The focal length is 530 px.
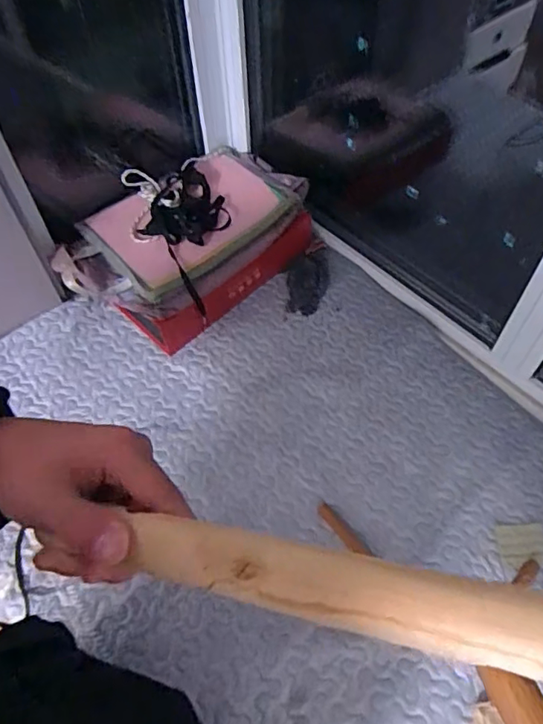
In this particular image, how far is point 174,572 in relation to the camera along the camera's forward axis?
0.287m

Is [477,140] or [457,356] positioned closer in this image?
[457,356]

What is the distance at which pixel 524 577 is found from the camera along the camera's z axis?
727 mm

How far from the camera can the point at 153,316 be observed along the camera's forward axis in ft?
2.784

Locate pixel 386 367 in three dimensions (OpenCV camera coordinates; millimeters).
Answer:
(190, 7, 878)

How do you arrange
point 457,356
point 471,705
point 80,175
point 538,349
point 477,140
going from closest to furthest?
point 471,705, point 538,349, point 457,356, point 80,175, point 477,140

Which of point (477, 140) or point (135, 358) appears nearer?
point (135, 358)

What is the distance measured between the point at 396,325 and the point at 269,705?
1.805 ft

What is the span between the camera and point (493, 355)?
0.847 m

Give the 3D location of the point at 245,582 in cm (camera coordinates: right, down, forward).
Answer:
(-1.0, 9.7, 26.0)

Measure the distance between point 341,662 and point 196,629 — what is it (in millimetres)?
176

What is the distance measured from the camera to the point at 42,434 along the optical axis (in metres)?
0.348

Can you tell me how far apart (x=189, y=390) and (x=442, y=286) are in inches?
18.97

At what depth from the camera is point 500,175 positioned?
113.4cm

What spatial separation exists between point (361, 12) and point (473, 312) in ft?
2.724

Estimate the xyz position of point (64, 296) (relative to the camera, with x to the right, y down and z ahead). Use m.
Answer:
(-0.345, -0.114, 0.928)

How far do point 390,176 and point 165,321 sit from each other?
0.527 metres

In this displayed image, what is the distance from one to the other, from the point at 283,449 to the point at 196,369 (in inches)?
7.82

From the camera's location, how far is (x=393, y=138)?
1.029 metres

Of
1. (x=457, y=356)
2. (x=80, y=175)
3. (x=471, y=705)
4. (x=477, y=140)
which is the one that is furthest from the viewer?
(x=477, y=140)

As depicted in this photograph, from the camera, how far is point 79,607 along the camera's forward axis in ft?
2.359

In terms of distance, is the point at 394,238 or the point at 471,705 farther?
the point at 394,238

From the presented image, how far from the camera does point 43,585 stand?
73.7cm
